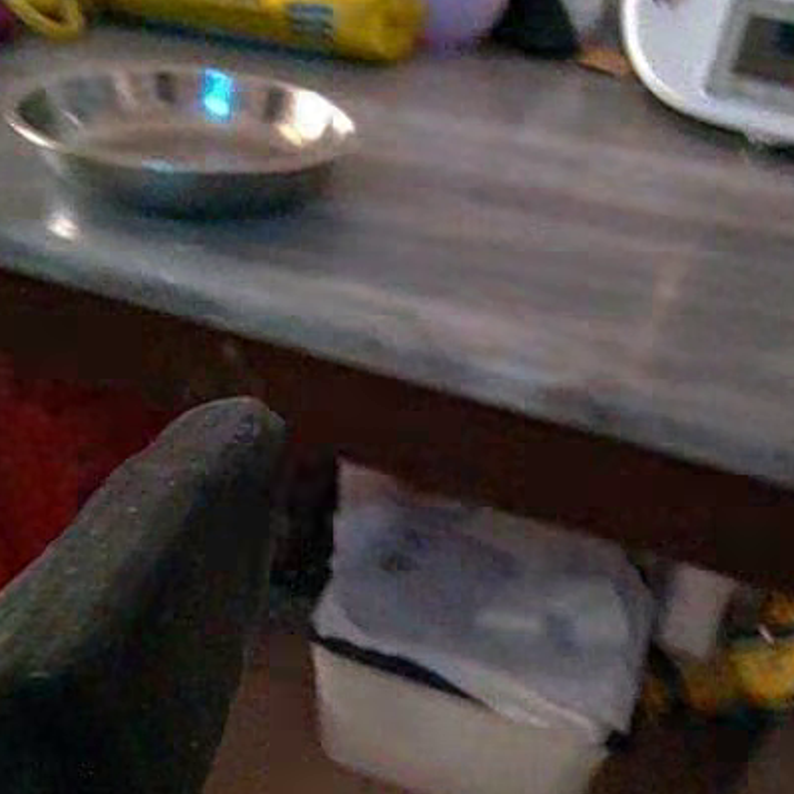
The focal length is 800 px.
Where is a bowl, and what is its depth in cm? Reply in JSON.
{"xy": [170, 140], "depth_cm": 39.7}
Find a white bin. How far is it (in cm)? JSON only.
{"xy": [401, 731], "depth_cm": 81.6}
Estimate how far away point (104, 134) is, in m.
0.387
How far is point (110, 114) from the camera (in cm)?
39.5
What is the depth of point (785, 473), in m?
0.279
